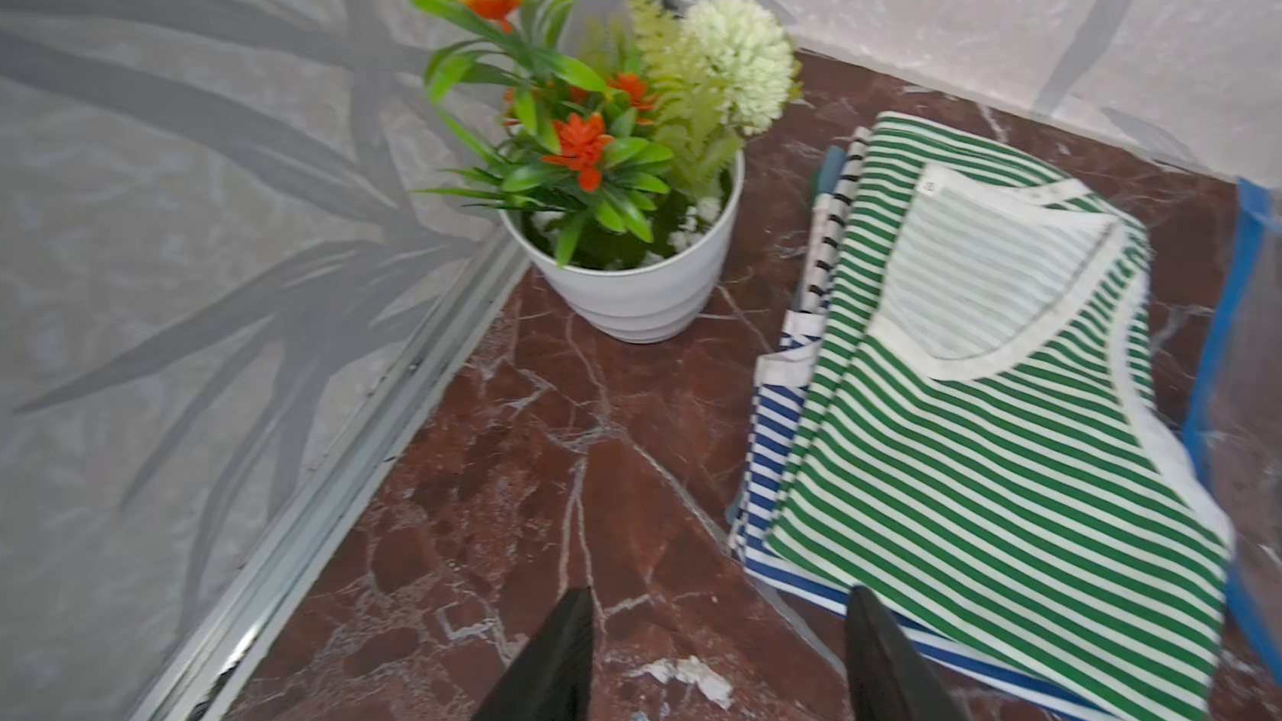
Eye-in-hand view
**Give me the direct distance from the green-striped garment at (991,486) to the potted plant at (610,174). (Unit: millimeters)**
236

**What is the longest measurement of the green-striped garment in millimeters?**
266

